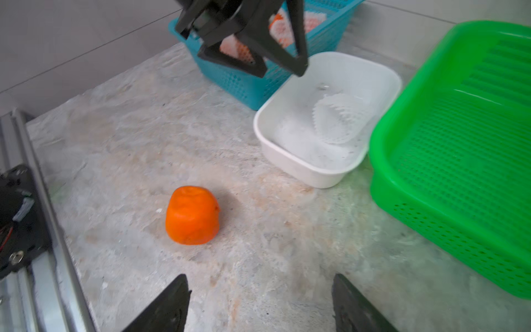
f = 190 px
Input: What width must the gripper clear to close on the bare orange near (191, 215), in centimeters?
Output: around 6.3 cm
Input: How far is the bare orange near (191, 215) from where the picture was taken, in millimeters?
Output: around 222 mm
